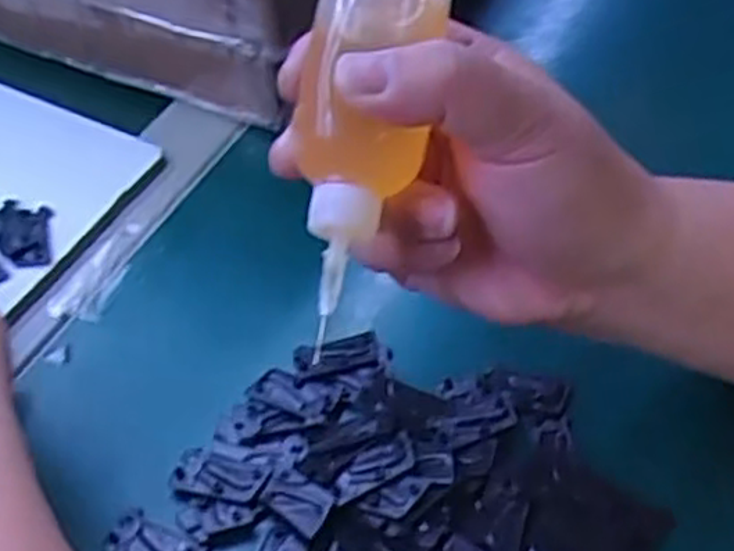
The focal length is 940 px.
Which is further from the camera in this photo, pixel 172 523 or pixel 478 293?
pixel 172 523

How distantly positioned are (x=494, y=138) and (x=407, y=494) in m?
0.135

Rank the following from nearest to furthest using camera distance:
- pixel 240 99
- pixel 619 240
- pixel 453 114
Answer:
pixel 453 114, pixel 619 240, pixel 240 99

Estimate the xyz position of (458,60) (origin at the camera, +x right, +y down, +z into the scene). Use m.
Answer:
(0.024, -0.057, 0.247)

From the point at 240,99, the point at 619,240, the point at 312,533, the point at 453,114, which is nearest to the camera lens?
the point at 453,114

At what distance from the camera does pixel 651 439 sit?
1.169ft

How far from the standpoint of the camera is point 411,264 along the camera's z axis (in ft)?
0.955

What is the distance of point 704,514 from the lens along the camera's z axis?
0.339m

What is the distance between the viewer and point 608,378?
1.198 feet

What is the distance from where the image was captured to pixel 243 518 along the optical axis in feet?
1.094

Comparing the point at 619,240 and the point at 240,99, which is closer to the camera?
the point at 619,240

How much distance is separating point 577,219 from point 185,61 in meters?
0.261

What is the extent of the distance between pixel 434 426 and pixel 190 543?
97 mm

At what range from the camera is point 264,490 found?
1.114 ft

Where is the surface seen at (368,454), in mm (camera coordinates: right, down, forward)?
(1, 65, 341)

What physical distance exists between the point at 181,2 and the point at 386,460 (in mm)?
225

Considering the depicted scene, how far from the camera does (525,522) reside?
0.325 m

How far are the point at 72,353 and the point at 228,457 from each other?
0.279ft

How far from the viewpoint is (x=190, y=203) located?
0.434 m

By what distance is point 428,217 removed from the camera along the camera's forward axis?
27.8 centimetres

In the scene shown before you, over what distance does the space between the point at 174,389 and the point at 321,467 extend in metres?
0.087

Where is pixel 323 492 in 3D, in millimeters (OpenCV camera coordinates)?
(-15, 76, 332)
